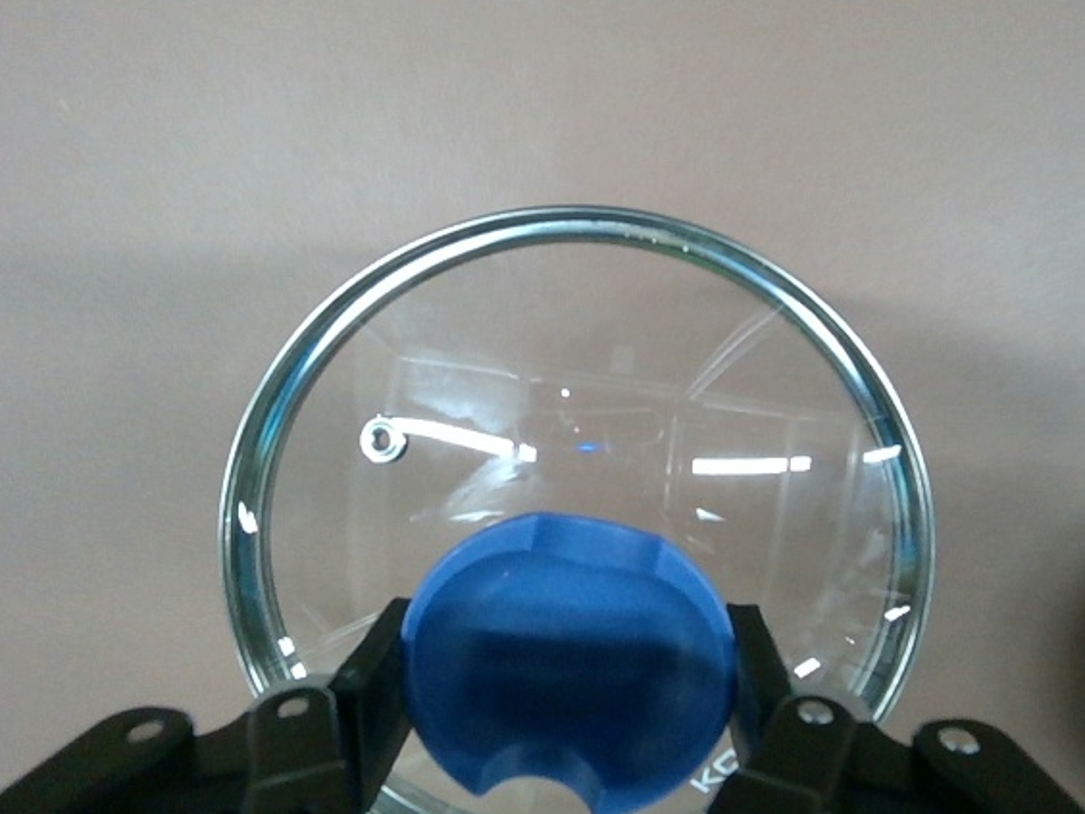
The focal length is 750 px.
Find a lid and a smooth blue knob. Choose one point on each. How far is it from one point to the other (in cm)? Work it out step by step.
Lid: pixel (578, 489), depth: about 31.7 cm
Smooth blue knob: pixel (570, 659), depth: about 13.5 cm
Gap across the image: about 1.0 cm
Depth gap = 31.7 - 13.5 = 18.2 cm
Total distance = sqrt(gap across the image^2 + depth gap^2) = sqrt(1.0^2 + 18.2^2) = 18.2 cm
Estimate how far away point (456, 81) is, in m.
0.323
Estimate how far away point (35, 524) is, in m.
0.362
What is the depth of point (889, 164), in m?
0.317
